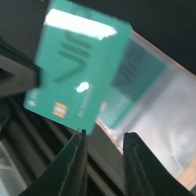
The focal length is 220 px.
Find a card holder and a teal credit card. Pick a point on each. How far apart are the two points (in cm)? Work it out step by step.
Card holder: at (190, 114), depth ≈ 19.0 cm
Teal credit card: at (79, 73), depth ≈ 14.7 cm
Gap in the image plane ≈ 10.0 cm
Depth gap = 19.0 - 14.7 = 4.3 cm
Total distance = √(gap in the image plane² + depth gap²) = √(10.0² + 4.3²) = 10.9 cm
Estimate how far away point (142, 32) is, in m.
0.246
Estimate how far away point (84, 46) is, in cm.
14.1
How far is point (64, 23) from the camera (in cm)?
14.0
